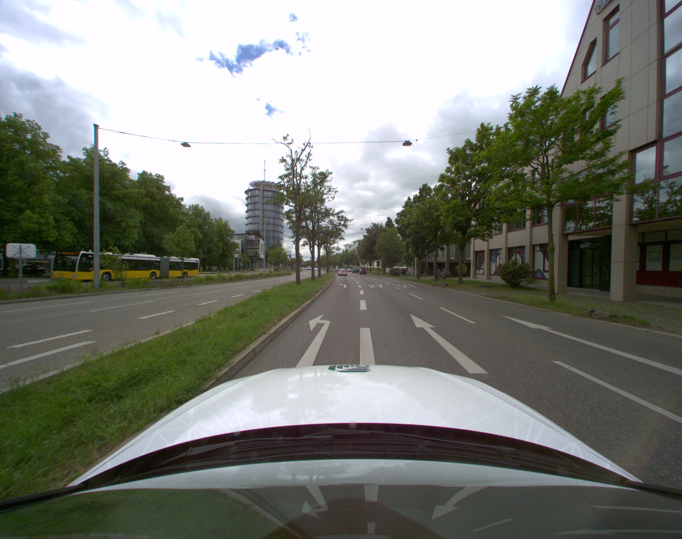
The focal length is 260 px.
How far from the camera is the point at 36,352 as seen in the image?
439 cm

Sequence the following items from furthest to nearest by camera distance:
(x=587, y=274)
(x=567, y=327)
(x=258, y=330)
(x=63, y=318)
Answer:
(x=587, y=274) > (x=63, y=318) > (x=567, y=327) > (x=258, y=330)

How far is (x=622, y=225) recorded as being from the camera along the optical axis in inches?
463

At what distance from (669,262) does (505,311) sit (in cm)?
1163

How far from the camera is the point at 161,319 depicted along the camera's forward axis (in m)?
7.50

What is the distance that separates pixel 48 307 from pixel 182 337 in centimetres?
1062

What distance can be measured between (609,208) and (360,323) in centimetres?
1442

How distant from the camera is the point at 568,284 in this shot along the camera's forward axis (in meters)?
18.8

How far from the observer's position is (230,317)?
6.52 m

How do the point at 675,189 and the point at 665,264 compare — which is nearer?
the point at 675,189

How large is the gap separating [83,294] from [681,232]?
32116mm

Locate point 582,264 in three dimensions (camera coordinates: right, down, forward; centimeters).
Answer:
(1677, -22, 1804)

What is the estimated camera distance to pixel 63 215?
2739 cm

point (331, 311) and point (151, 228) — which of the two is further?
point (151, 228)

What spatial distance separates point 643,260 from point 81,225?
4806 centimetres

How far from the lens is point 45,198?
915 inches

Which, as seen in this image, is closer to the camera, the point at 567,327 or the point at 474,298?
the point at 567,327

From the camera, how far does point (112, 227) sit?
1179 inches

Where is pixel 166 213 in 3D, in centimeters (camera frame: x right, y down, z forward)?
(-2579, -773, 3670)

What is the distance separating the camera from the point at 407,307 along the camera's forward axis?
32.4 feet

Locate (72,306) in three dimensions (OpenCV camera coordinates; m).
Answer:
(-11.23, 1.56, 10.49)

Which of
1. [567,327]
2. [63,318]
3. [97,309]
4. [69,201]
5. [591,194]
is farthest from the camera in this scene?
[69,201]

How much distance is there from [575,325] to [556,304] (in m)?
3.39
